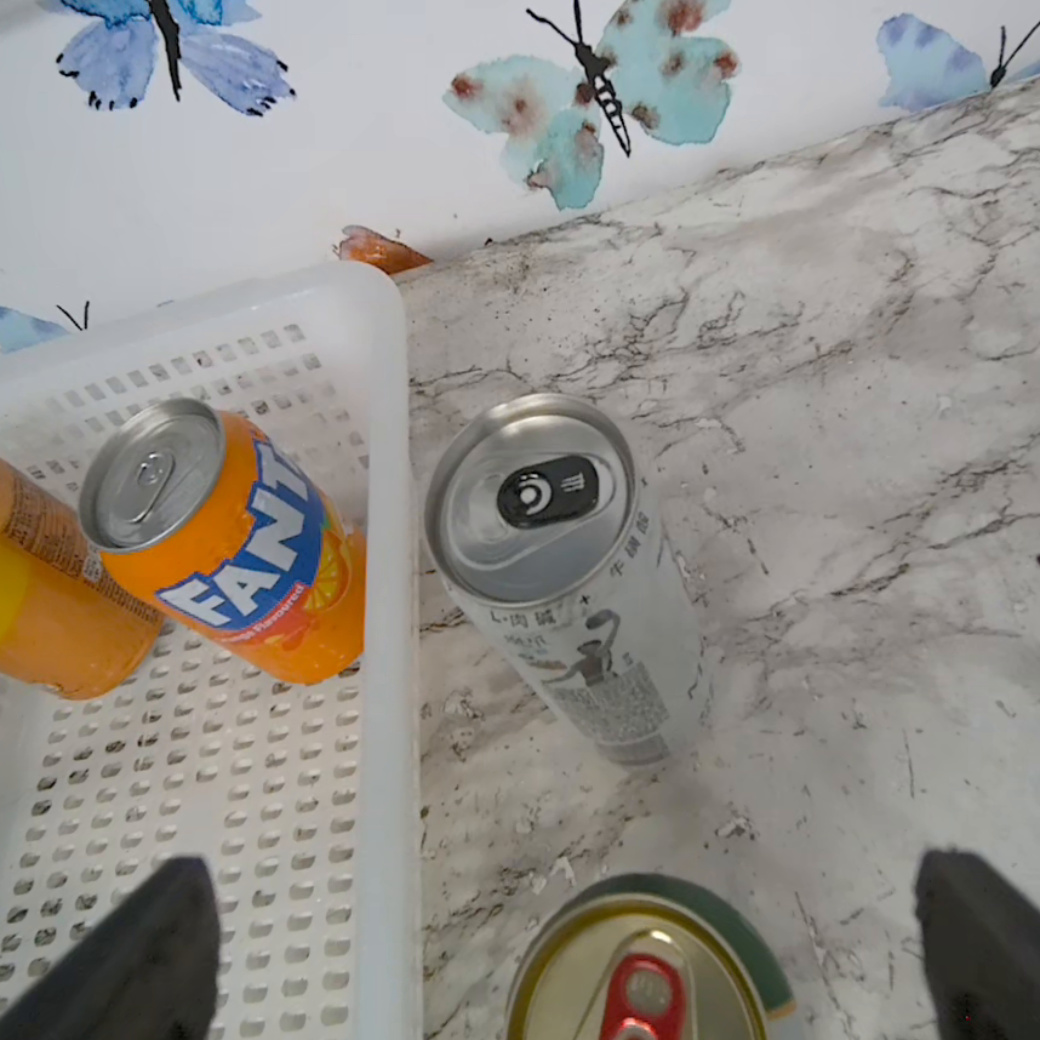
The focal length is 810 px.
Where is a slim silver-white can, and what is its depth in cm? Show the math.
Location: (546, 529)
Edges: (480, 629), (666, 540)
Size in pixels = sqrt((666 - 480)^2 + (629 - 540)^2) = 206 px
True size: about 4.9 cm
Depth = focal length * true size / size in pixels = 810 * 4.9 / 206 = 19.3 cm
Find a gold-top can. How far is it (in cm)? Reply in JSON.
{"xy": [658, 1039], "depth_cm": 15.9}
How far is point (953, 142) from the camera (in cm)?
40.7
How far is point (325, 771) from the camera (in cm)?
32.2
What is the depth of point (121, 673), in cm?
35.3
